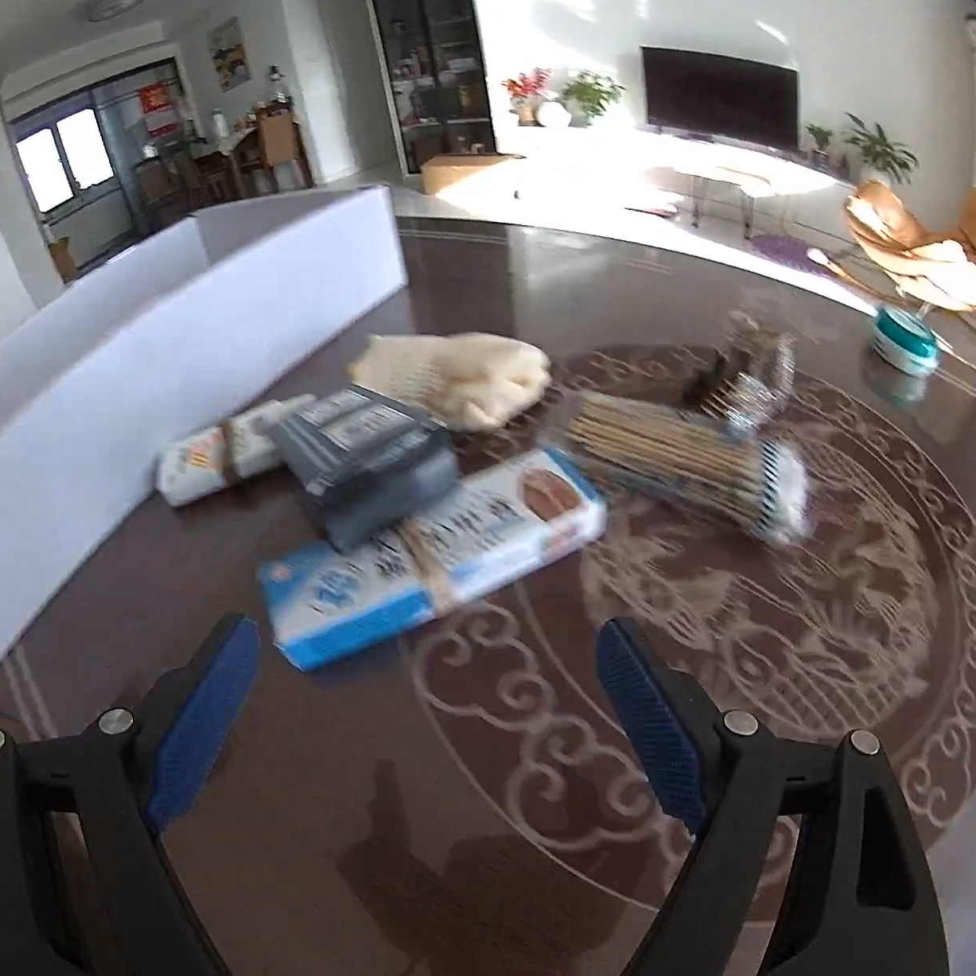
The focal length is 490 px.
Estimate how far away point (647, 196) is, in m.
2.168
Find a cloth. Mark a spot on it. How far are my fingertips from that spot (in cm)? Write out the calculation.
Where the fingertips would meet: pixel (427, 624), depth ≈ 12.9 cm
Cloth: pixel (475, 381), depth ≈ 25.1 cm
Forward = object depth - fingertip depth = 25.1 - 12.9 = 12.2 cm
Right of the fingertips ≈ 2.6 cm
Down from the fingertips ≈ -9.3 cm
Total distance = √(forward² + right² + down²) = √(12.2² + 2.6² + (-9.3)²) = 15.6 cm
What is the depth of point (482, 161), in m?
2.484
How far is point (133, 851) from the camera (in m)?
0.041
